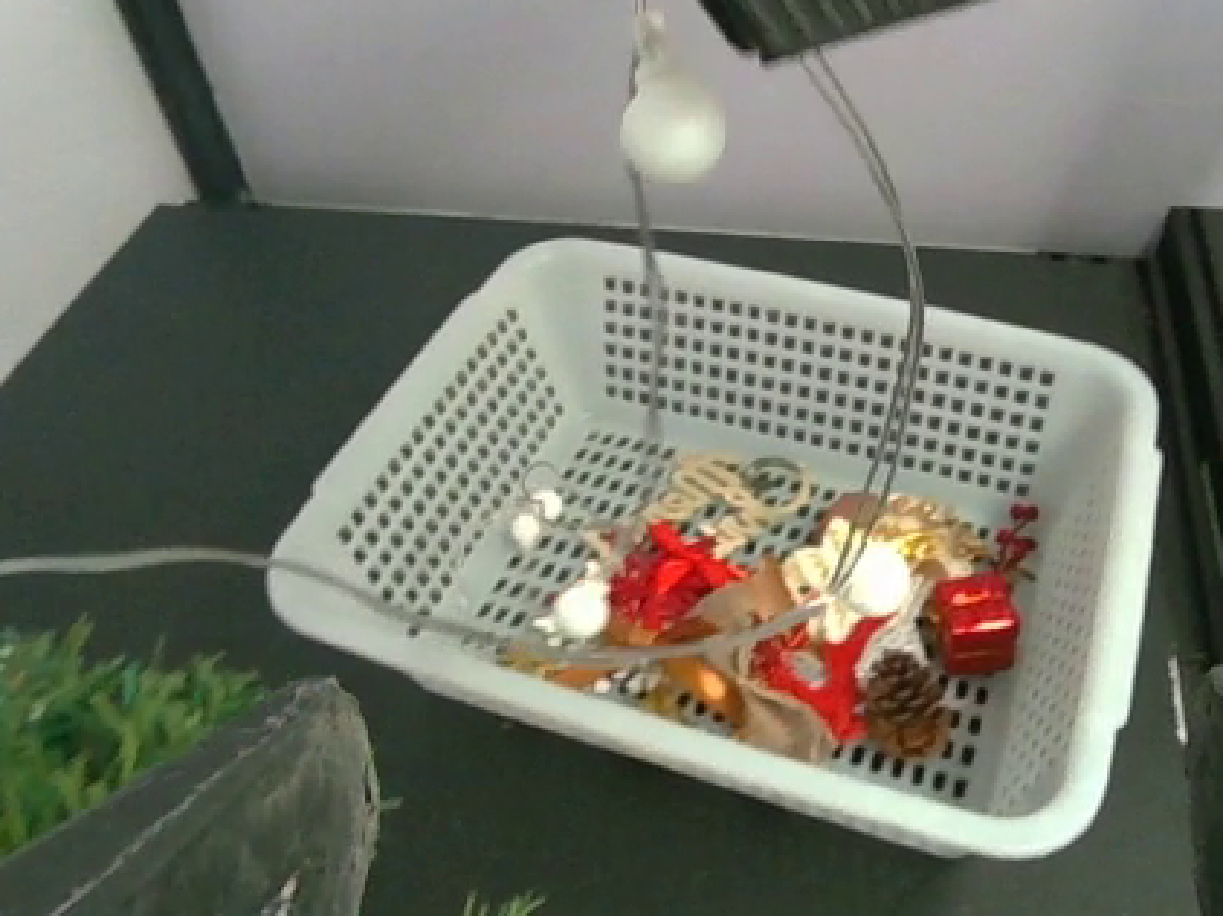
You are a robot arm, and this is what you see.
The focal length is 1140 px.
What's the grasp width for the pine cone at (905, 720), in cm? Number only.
3.4
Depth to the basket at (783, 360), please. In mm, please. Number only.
618
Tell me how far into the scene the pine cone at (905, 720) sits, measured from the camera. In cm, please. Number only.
50.5
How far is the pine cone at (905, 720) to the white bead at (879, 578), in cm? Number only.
7.3
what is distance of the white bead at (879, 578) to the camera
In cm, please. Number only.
55.3
